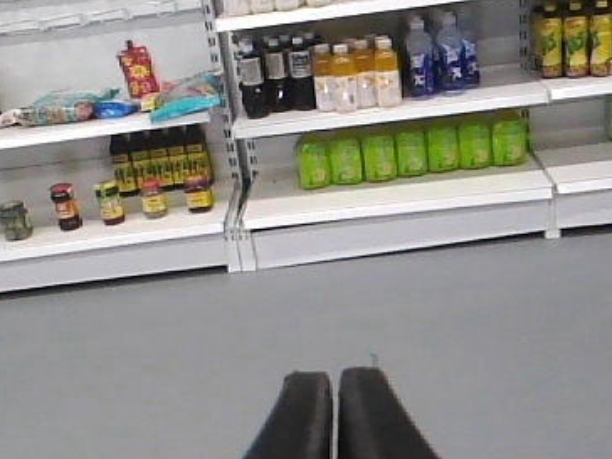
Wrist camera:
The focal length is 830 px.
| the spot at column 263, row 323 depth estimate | 2.15 meters. |
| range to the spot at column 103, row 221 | 2.53 meters. |
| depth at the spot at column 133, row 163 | 2.55 meters. |
